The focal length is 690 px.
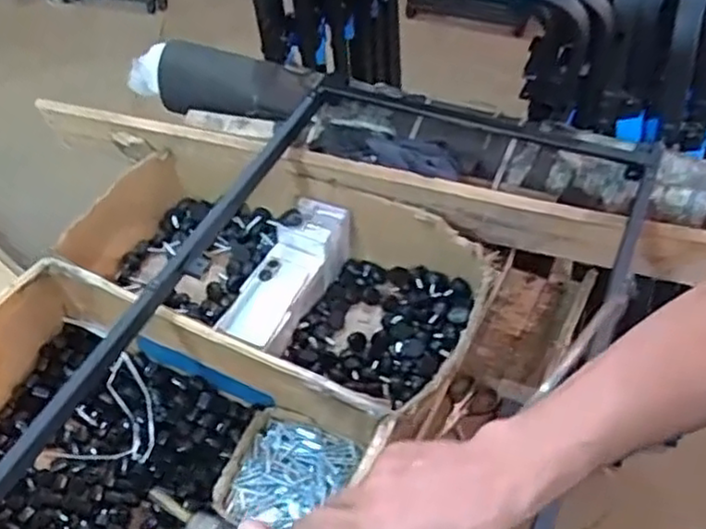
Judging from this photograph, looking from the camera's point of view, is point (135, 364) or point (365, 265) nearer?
point (135, 364)

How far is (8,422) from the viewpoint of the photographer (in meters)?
0.854

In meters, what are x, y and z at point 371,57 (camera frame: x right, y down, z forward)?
(0.031, -0.439, 1.537)

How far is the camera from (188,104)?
123.8 centimetres

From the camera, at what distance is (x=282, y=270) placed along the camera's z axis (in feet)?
3.309

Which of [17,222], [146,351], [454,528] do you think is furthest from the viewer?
[17,222]

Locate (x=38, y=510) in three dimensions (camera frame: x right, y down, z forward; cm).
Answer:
(-38.8, 30.5, 78.4)

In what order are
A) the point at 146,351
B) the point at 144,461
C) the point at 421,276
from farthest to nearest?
the point at 421,276
the point at 146,351
the point at 144,461

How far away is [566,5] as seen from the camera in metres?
0.959

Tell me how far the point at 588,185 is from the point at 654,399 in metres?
0.606

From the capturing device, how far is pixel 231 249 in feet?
3.684

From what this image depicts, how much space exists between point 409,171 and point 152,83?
1.850ft

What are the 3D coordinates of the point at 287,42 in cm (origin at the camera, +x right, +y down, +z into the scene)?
(-12.4, -39.7, 126.8)

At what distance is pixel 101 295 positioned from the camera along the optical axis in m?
0.872

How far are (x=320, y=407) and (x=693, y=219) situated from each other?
56.5 centimetres

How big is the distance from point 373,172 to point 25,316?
532mm

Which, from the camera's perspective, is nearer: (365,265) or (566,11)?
(566,11)

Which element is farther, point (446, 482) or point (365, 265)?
point (365, 265)

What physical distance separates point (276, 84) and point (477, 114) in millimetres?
323

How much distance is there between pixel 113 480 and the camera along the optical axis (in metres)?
0.823

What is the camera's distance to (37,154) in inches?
77.29

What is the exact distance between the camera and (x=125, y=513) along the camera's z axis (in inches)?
31.34

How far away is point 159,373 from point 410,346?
0.348 meters
